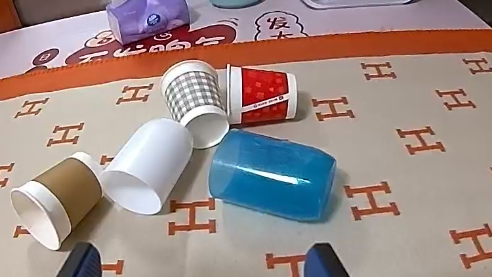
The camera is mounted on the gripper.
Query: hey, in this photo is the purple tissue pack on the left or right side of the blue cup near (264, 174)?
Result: Left.
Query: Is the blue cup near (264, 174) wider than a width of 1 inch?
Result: Yes.
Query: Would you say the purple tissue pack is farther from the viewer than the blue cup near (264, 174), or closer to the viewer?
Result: Farther.
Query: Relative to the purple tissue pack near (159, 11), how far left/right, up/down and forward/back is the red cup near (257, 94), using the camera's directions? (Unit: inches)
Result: Right by 5.4 inches, then down by 7.2 inches, then back by 10.2 inches.
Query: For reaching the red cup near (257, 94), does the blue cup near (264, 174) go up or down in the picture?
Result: Up.
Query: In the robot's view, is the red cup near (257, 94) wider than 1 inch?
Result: Yes.
